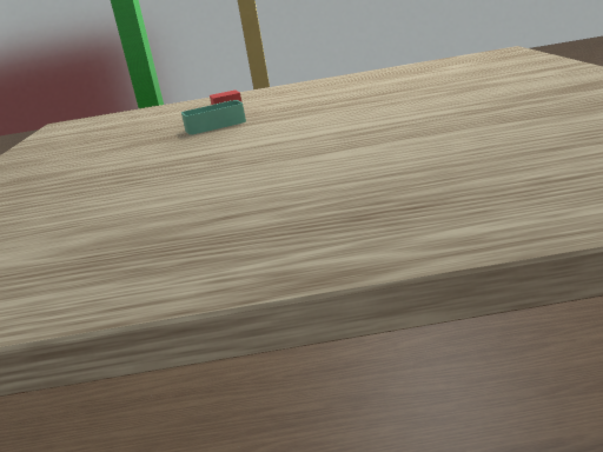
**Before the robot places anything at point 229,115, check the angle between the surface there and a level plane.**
90 deg

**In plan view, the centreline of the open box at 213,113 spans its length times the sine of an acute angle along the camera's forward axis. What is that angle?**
21 deg

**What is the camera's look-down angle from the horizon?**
23 deg

